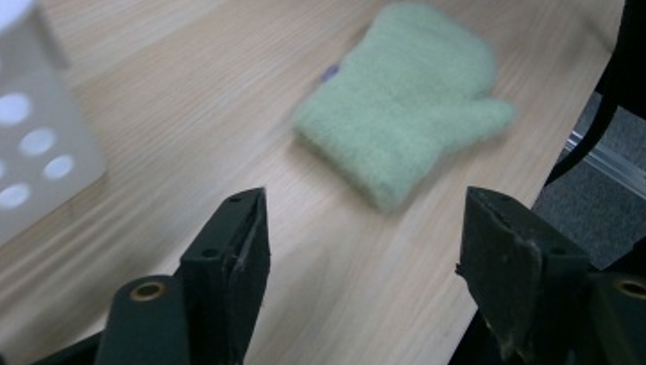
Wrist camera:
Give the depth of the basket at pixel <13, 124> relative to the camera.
10.7 cm
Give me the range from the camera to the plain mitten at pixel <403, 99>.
17.2 cm
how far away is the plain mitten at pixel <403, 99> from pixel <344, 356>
10.9 cm
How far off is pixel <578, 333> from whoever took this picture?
6.5 cm
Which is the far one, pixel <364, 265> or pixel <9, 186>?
pixel <364, 265>
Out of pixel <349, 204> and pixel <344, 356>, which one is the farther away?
pixel <349, 204>
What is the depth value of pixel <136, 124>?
16.9 cm
